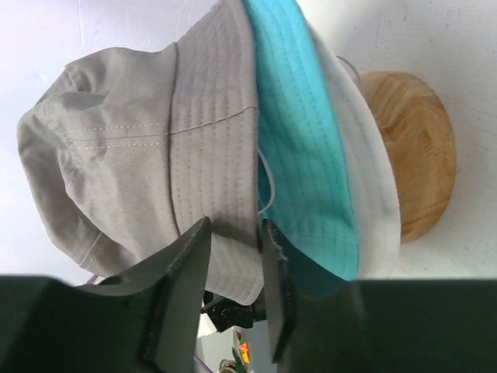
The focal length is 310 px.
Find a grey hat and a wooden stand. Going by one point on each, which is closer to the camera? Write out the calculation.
Grey hat: at (138, 144), depth ≈ 15.3 cm
Wooden stand: at (411, 116), depth ≈ 21.4 cm
Compare the depths: 15.3 < 21.4
Answer: grey hat
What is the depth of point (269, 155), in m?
0.148
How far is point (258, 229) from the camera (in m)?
0.143
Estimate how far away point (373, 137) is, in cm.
13.6
